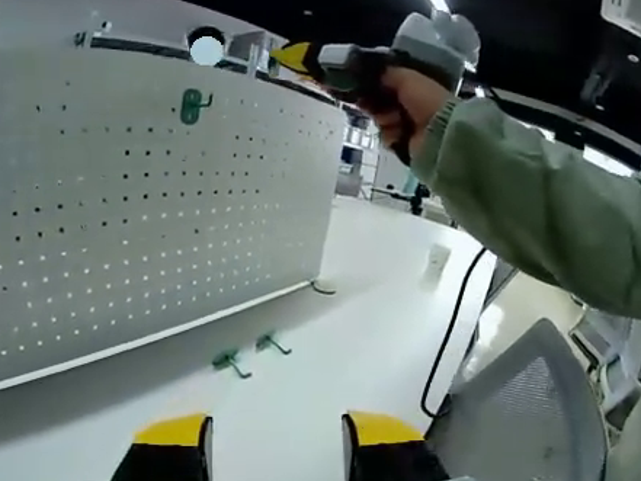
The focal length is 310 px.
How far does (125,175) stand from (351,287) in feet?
1.72

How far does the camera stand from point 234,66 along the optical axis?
8.298 feet

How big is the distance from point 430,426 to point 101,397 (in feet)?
1.33

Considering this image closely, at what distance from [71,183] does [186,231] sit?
0.545 ft

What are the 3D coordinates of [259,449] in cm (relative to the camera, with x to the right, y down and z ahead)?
(-5.4, 20.5, 24.8)

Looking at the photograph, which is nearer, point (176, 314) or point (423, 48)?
point (423, 48)

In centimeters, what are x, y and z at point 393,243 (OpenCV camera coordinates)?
(28.2, 0.8, 117.2)

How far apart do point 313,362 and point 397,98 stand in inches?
13.55

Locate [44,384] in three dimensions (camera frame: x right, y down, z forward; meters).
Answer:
(-0.318, 0.162, 0.219)

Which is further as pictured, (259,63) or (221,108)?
(259,63)

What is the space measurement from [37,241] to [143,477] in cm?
29.4

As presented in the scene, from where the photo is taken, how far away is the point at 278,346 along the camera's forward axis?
16.52 inches

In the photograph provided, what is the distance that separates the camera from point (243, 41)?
2556 mm

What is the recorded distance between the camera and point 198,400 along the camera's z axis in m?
0.29

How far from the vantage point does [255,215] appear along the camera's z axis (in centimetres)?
46.6

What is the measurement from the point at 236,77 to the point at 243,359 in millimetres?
378

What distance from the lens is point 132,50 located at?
5.857 feet

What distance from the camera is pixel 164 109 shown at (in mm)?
293

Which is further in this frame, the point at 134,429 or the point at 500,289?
the point at 500,289

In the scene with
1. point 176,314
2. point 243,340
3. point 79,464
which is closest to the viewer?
point 79,464

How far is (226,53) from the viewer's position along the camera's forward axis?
93.80 inches

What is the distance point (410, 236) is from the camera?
136.9cm

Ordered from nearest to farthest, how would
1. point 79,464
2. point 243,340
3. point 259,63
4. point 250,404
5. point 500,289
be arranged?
point 79,464, point 250,404, point 243,340, point 500,289, point 259,63
